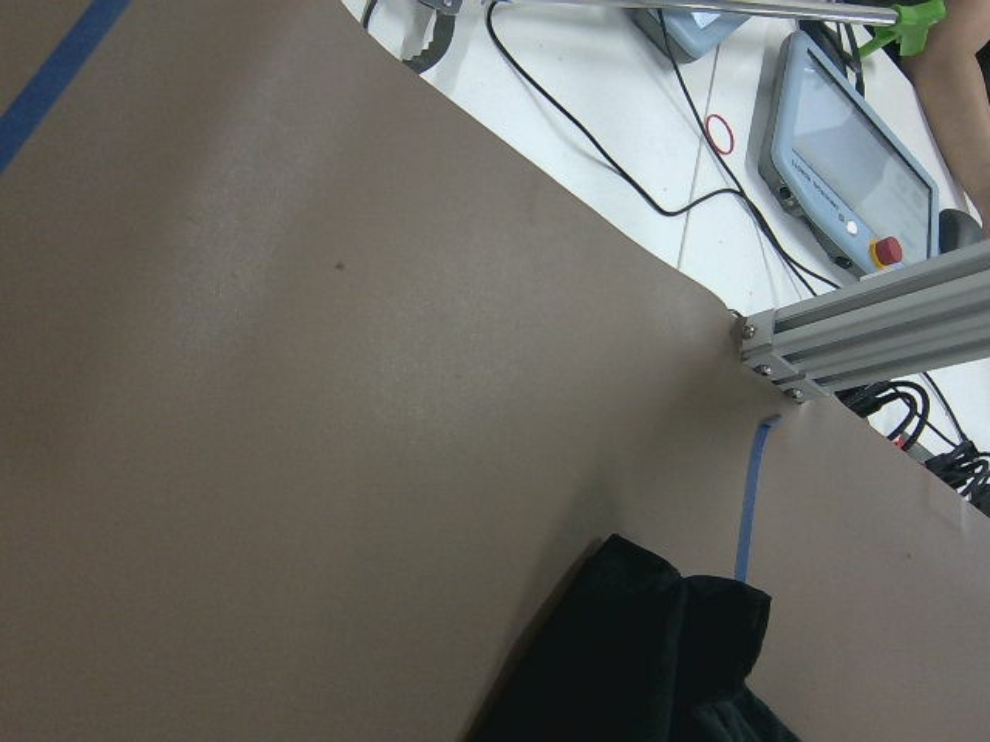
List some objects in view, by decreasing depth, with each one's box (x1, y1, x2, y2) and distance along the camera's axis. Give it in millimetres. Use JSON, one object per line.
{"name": "blue tape strip", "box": [735, 416, 781, 581], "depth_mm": 407}
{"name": "black cloth", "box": [472, 535, 797, 742], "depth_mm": 299}
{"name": "blue tape strip", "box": [0, 0, 130, 173], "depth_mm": 248}

